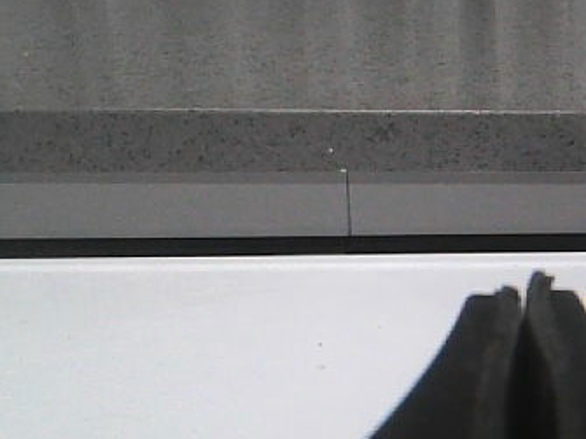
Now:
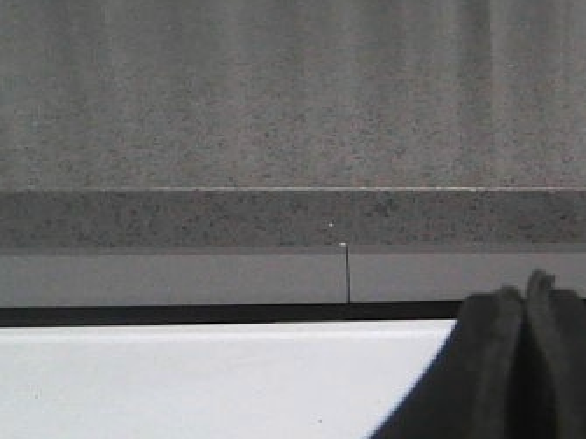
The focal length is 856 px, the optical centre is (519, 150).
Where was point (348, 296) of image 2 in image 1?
[349, 229]
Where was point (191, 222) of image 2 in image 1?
[185, 146]
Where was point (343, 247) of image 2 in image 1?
[344, 175]
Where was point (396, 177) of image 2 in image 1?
[397, 102]
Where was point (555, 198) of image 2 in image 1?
[563, 122]
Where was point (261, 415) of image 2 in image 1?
[258, 338]
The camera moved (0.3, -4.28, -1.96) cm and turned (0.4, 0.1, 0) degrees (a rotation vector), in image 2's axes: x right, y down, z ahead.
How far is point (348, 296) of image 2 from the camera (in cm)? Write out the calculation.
Same point in image 1: (349, 229)
Lens distortion: small
Corrected for the turn = (349, 229) rotated by (-0.4, -0.1, 0) degrees = (347, 235)
Shift in y = 235 - 296 = -61 px
Pixels from centre = 235 - 150 = 85 px
Depth = (focal length × move down - pixels from centre × move ahead) / shift = (856 × (-4.28) - 85 × (-1.96)) / (-61) = (-3663.68 - (-166.6)) / (-61) = -3497.08 / (-61) = 57.3 cm
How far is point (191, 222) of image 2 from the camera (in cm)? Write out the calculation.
Same point in image 1: (185, 146)
Lens distortion: small
Corrected for the turn = (185, 146) rotated by (-0.4, -0.1, 0) degrees = (183, 152)
Shift in y = 152 - 222 = -70 px
Pixels from centre = 152 - 150 = 2 px
Depth = (focal length × move down - pixels from centre × move ahead) / shift = (856 × (-4.28) - 2 × (-1.96)) / (-70) = (-3663.68 - (-3.92)) / (-70) = -3659.76 / (-70) = 52.3 cm
